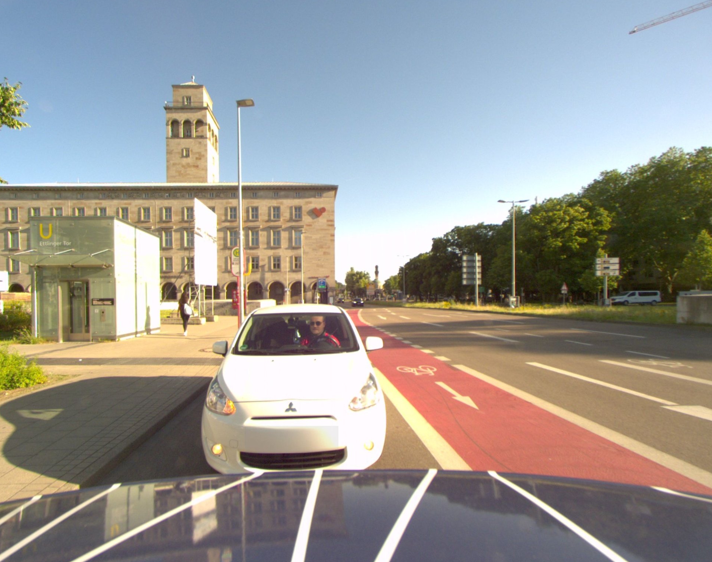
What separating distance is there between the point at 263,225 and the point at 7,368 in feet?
170

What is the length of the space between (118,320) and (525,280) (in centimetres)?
6445

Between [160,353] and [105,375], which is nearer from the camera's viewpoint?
[105,375]

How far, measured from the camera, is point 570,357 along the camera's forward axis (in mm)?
8829

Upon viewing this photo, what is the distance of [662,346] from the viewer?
34.2 feet

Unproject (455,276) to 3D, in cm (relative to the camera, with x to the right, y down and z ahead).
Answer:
(2165, -79, 7890)

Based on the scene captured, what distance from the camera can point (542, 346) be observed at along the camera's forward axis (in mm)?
10613

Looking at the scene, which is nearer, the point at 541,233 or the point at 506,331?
the point at 506,331

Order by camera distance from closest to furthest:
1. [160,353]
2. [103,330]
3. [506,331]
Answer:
[160,353], [103,330], [506,331]

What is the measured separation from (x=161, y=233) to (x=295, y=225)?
72.6 feet

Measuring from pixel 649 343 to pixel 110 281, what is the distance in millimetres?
16815

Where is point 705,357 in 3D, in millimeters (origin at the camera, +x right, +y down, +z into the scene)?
(8086, 1823, 8808)

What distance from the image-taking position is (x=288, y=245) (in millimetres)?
55431

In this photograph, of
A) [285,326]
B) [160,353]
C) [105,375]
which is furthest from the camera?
[160,353]

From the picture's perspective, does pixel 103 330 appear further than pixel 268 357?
Yes

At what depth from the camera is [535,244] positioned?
59.6 meters

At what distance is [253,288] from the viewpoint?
189ft

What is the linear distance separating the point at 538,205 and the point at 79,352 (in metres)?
93.5

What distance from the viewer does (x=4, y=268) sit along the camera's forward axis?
49.1m

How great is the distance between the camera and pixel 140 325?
12.0 m

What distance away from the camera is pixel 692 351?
956cm

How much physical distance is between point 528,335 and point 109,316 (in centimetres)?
1487

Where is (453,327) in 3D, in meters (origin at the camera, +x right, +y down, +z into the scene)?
(4.57, 2.30, 16.94)
